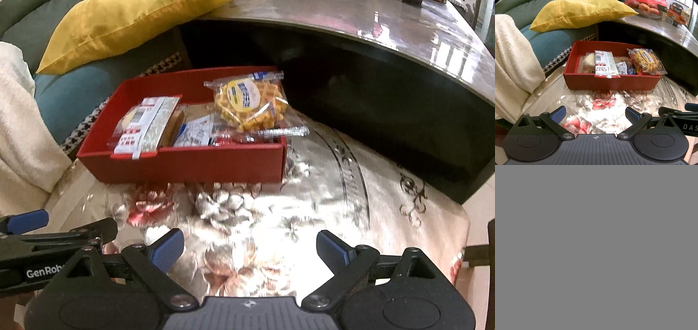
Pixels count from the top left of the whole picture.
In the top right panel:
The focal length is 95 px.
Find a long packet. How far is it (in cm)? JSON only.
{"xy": [605, 63], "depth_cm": 24.8}
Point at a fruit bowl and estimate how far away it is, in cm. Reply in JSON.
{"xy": [645, 12], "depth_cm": 37.6}
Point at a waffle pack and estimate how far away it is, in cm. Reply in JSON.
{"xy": [646, 61], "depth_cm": 23.5}
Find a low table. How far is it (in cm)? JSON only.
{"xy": [602, 101], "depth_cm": 26.7}
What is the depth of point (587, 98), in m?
0.273
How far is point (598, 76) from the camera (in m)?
0.219
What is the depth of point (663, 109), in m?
0.118
